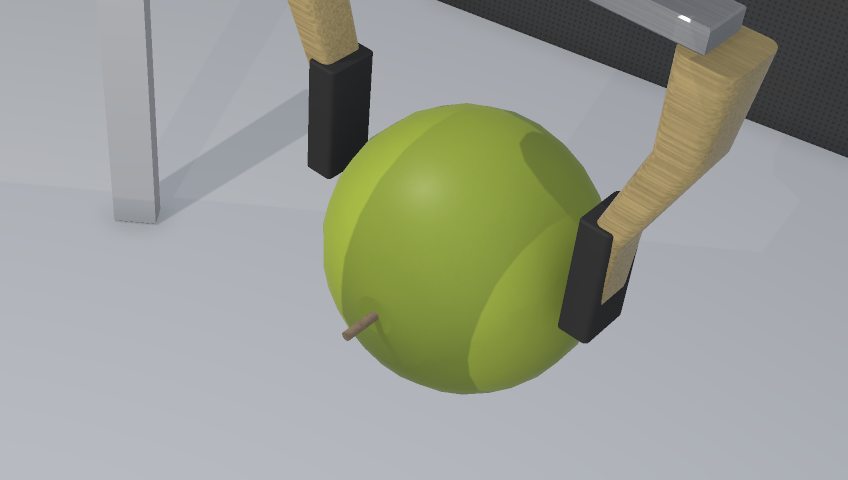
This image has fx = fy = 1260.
What's the depth of pixel [122, 199] in this frame? Answer in feet. No need to be exact.

6

What's the depth of pixel [661, 93] in this frame? Answer in feet. No need to be exact.

8

What's the depth of pixel [437, 96] in this frame? Answer in feet. No need to be exact.

7

What's the depth of pixel [446, 390] in this frame? Answer in feet. No need to be exact.

1

